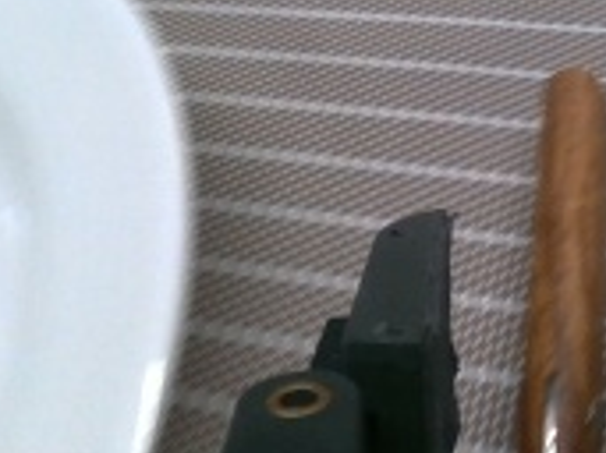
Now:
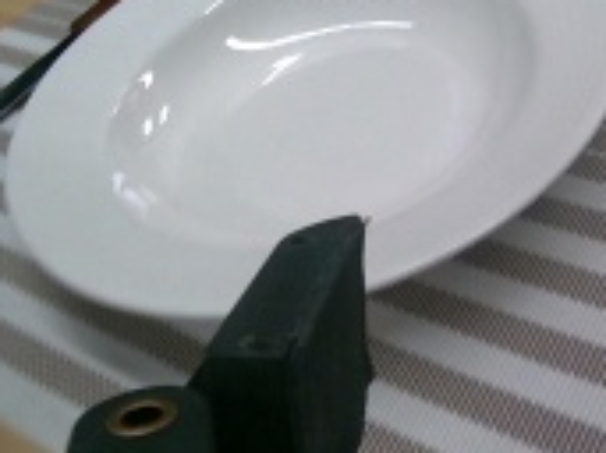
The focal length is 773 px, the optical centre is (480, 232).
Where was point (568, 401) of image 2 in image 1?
out of view
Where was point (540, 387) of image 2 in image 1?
out of view
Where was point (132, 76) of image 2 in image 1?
out of view
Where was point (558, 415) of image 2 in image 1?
out of view
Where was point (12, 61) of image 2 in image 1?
out of view
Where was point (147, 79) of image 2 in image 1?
out of view
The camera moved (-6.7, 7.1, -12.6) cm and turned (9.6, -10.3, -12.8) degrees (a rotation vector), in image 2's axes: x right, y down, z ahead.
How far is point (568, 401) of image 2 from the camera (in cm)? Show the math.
Match in image 1: out of view, so can't triangulate
Estimated depth ≈ 20.2 cm
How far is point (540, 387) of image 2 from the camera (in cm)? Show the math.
Match in image 1: out of view, so can't triangulate
Estimated depth ≈ 20.6 cm
